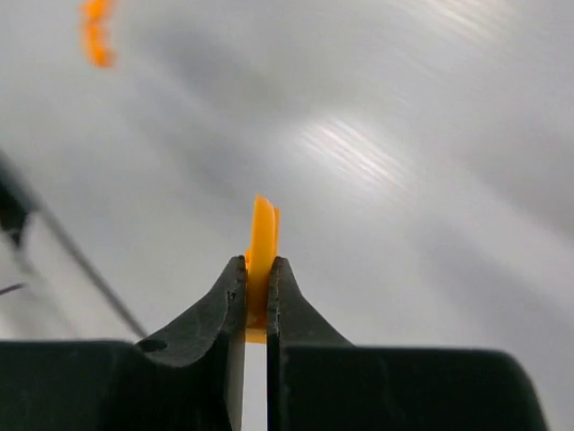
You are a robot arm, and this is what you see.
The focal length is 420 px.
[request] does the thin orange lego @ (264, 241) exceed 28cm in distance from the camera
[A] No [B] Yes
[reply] [A] No
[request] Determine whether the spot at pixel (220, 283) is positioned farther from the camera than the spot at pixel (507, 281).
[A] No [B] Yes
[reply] [A] No
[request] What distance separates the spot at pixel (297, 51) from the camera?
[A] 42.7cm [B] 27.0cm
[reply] [B] 27.0cm
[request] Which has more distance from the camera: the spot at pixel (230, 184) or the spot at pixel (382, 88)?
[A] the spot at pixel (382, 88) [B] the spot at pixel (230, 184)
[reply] [B] the spot at pixel (230, 184)
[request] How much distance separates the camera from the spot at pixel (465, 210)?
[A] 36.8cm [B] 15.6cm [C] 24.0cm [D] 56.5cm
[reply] [C] 24.0cm
